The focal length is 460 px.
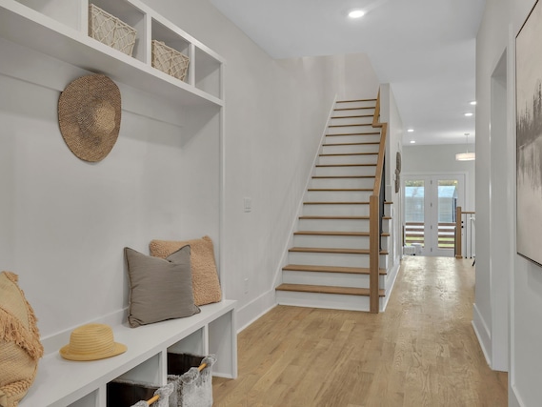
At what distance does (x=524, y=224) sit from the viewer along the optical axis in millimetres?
1826

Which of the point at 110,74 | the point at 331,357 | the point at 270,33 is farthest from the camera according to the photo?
the point at 270,33

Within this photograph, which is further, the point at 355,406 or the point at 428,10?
the point at 428,10

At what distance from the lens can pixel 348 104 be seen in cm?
821

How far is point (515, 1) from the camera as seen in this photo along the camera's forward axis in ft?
6.95

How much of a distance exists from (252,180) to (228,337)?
1674 millimetres

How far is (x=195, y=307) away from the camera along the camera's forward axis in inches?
99.1

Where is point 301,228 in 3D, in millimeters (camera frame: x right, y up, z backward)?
(373, -303, -5632)

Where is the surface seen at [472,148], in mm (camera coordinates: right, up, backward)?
(5091, 1393, -11601)

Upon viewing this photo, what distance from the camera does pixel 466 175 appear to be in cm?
1135

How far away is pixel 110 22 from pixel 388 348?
9.09 feet

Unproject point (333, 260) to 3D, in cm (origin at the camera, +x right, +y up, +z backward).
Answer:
(69, -62, -504)

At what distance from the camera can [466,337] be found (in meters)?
3.63

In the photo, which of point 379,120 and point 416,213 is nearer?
point 379,120

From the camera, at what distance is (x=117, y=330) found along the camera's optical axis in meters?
2.24

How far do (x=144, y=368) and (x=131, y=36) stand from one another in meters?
1.50

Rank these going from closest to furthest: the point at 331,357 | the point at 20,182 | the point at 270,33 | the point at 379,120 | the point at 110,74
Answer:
the point at 20,182, the point at 110,74, the point at 331,357, the point at 270,33, the point at 379,120

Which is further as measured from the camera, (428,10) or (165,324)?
(428,10)

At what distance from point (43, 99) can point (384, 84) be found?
454 cm

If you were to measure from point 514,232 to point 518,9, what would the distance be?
1002 mm

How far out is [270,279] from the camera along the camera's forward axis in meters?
4.61

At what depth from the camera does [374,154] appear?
658 centimetres

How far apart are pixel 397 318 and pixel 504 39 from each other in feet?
8.55
